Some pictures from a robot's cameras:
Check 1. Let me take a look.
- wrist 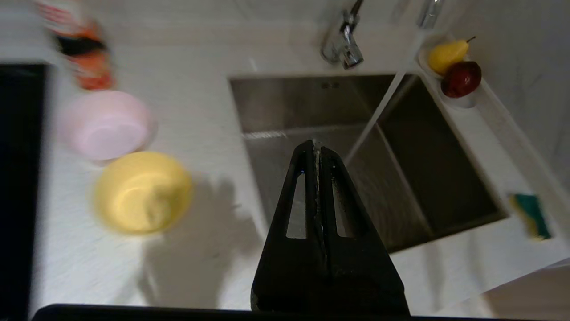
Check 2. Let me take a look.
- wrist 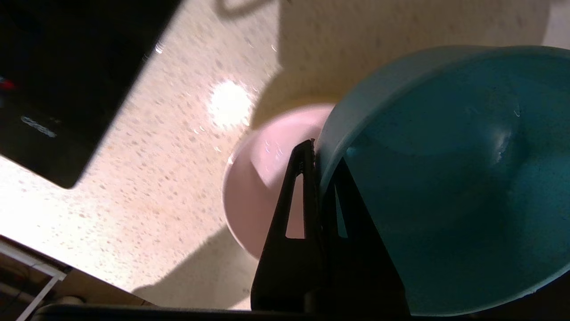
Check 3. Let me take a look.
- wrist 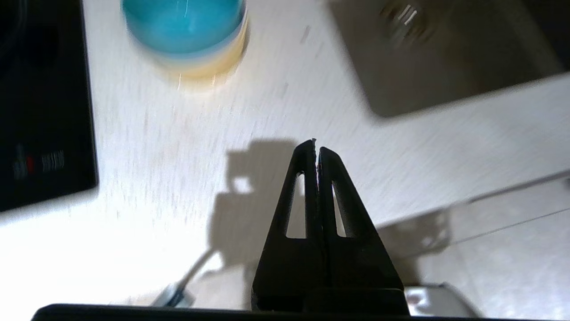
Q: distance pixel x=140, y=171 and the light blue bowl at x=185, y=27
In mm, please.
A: 150 millimeters
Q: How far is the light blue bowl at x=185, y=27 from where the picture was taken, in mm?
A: 263 millimeters
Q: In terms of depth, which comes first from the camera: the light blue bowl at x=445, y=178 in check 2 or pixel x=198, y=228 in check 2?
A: the light blue bowl at x=445, y=178 in check 2
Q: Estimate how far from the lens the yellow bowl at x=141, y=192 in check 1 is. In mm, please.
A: 420 millimeters
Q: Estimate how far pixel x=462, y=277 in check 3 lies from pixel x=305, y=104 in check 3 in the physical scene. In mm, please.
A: 1015 millimeters
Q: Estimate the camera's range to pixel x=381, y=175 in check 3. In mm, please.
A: 299 millimeters
